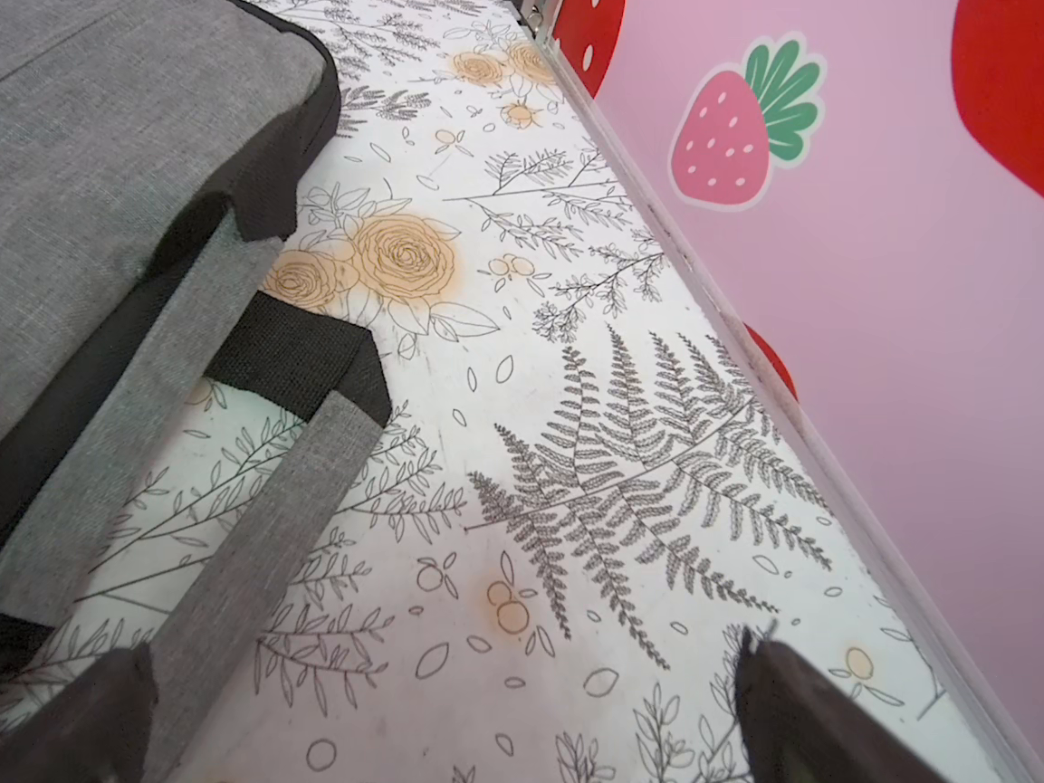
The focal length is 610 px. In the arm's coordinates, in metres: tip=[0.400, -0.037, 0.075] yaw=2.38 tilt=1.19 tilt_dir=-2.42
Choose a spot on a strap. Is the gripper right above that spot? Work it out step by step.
Strap: at (261, 532)
Spot straight below the gripper: (388, 758)
Error right in the picture ≈ -0.037 m
Error up in the picture ≈ 0.041 m
Picture right, in the arm's axes = (cos(yaw), sin(yaw)) = (cos(2.38), sin(2.38)) = (-0.724, 0.690)
Picture up, in the arm's axes = (-sin(yaw), cos(yaw)) = (-0.690, -0.724)
Move = error right · picture right + error up · picture up = -0.037 · (-0.724, 0.690) + 0.041 · (-0.690, -0.724) = (-0.002, -0.055) m
Goal = tip + move = (0.400, -0.037) + (-0.002, -0.055) = (0.398, -0.092) m
Distance to move = √((-0.002)² + (-0.055)²) = 0.055 m
Lined up (within 0.02 m)? 0.055 ≥ 0.02, so no
